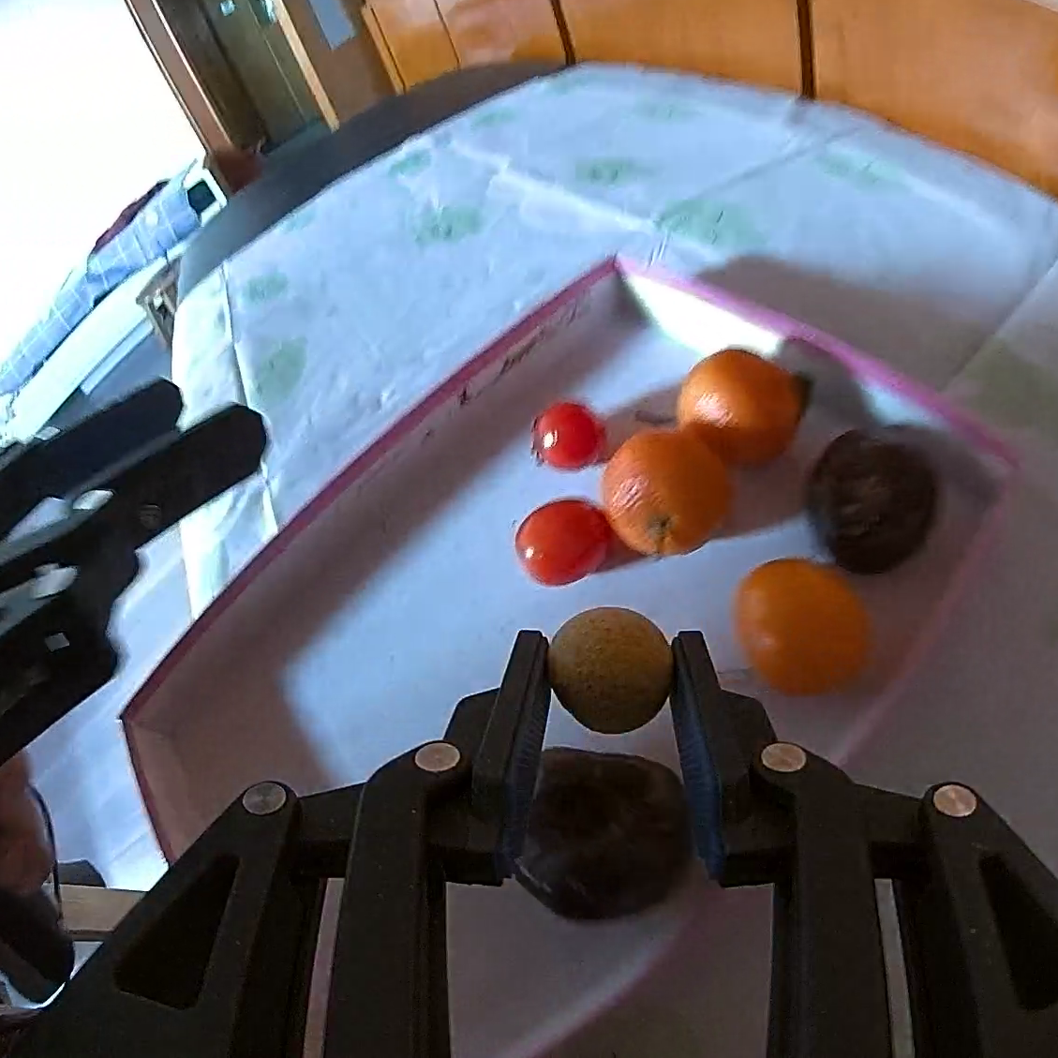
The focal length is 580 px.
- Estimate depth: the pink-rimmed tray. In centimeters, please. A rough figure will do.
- Approximately 20 cm.
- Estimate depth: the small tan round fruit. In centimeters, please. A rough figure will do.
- Approximately 10 cm.
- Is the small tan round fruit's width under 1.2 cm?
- No.
